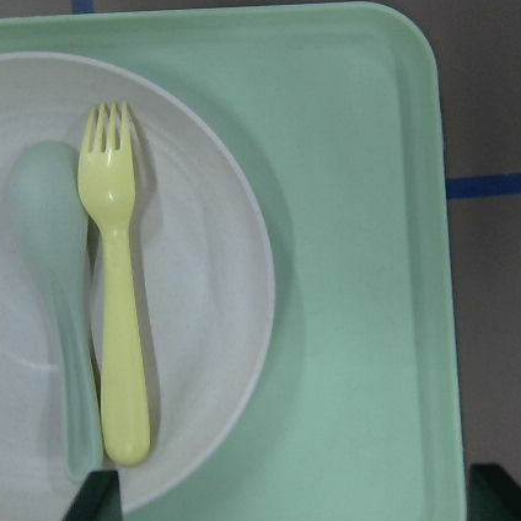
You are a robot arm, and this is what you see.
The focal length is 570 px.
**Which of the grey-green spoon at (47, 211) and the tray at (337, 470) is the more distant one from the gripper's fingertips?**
grey-green spoon

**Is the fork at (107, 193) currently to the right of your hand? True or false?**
False

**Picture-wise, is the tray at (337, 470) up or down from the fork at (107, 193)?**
down

